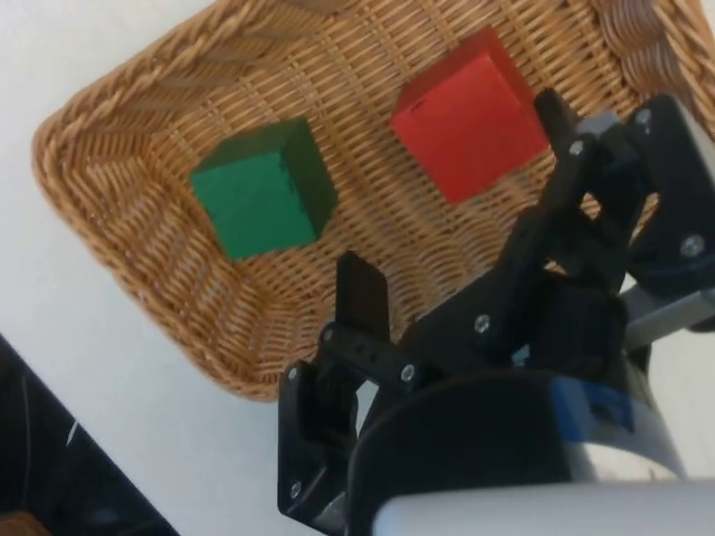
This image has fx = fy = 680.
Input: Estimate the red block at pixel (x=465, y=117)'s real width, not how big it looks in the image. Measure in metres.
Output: 0.060 metres
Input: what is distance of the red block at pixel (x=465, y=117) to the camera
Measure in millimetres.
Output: 279 millimetres
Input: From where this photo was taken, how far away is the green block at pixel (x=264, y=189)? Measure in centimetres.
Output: 31.7 centimetres
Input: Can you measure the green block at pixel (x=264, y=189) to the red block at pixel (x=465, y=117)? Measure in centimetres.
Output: 9.9 centimetres
